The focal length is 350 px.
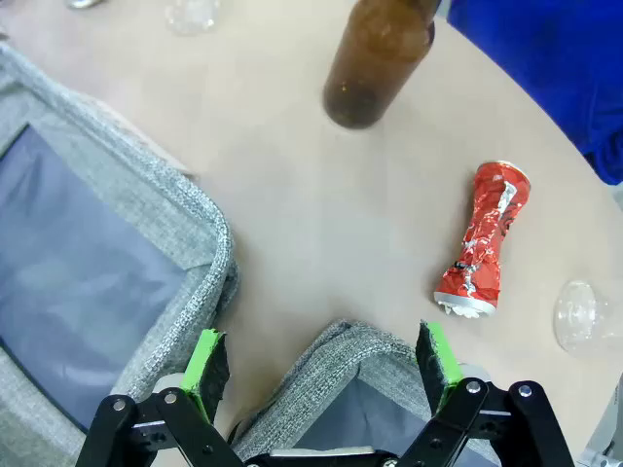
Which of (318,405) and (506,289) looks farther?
(506,289)

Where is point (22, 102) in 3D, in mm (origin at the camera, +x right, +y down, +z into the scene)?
(-269, -128, 228)

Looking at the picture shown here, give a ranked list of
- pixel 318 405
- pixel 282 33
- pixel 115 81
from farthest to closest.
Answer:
pixel 282 33 > pixel 115 81 > pixel 318 405

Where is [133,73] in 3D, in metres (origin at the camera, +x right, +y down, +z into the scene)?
(-0.160, -0.150, 0.263)

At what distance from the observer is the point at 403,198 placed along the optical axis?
282 mm

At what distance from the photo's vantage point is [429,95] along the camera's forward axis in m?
0.300

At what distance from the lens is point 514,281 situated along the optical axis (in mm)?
288

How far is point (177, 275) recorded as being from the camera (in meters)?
0.242

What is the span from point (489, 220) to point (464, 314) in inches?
2.95

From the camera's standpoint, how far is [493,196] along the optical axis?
9.96 inches

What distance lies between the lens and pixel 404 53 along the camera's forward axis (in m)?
0.181

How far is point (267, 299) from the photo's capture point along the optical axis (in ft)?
0.839

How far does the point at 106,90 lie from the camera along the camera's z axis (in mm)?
258

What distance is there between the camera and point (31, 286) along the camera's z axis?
0.222m

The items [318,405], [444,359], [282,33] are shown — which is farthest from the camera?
[282,33]

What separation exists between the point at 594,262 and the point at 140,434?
43.8cm

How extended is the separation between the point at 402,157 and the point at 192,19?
0.781ft

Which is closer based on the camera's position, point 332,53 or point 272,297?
point 272,297

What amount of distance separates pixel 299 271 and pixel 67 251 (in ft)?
0.614

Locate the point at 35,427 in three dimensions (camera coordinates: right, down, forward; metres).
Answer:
(-0.208, 0.141, 0.177)

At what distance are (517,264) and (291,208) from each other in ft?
0.705

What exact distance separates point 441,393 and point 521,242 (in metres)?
0.248

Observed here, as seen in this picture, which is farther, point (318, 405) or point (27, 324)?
point (27, 324)
